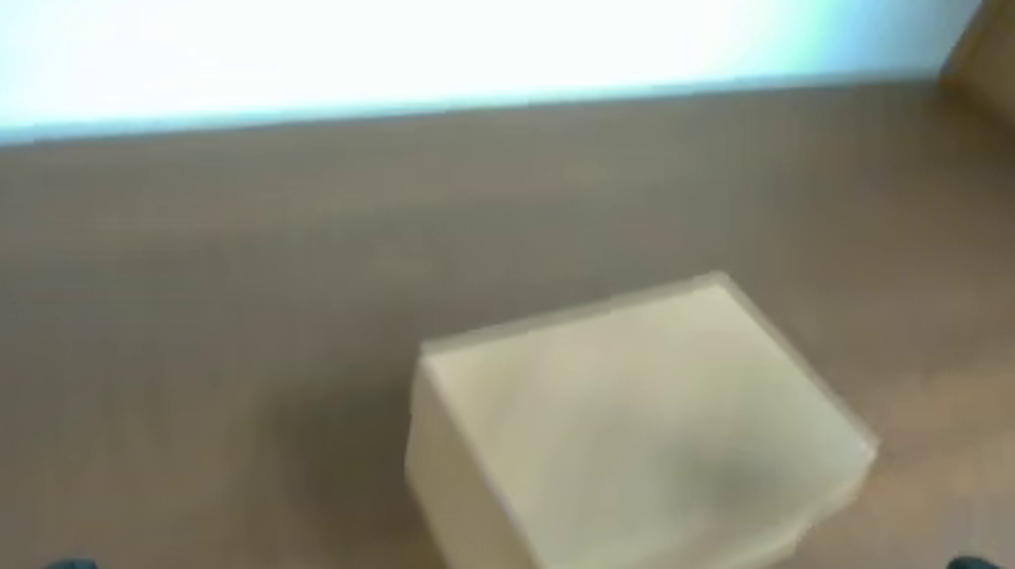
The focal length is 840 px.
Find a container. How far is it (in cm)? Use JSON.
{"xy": [635, 457], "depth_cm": 39.1}
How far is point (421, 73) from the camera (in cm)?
76.1
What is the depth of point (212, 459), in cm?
46.5
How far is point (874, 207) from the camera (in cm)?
80.2
